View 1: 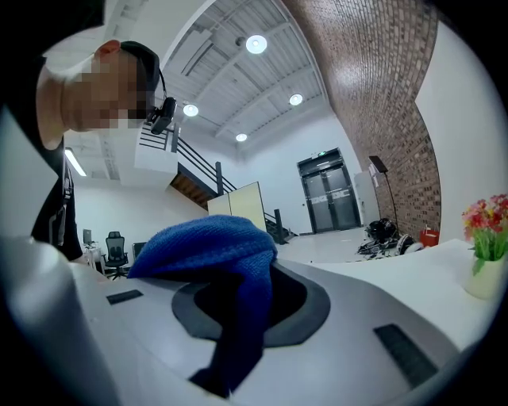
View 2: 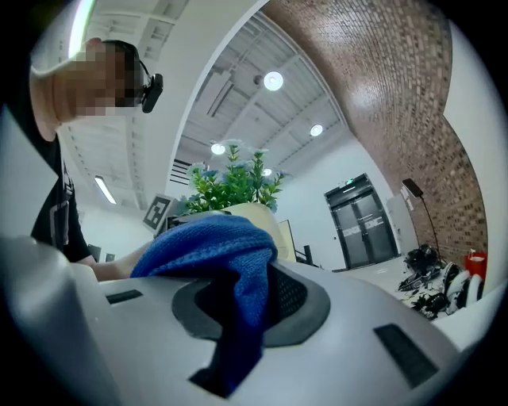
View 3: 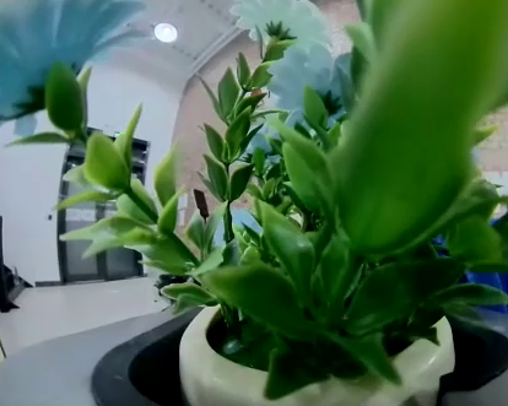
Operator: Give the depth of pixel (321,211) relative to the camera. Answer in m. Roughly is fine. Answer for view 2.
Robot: 4.8 metres
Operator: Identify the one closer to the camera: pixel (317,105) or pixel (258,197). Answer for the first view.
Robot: Pixel (258,197)
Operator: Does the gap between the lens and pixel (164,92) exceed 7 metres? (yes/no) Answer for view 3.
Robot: No
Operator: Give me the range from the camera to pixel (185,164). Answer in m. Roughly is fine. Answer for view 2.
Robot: 3.4 metres
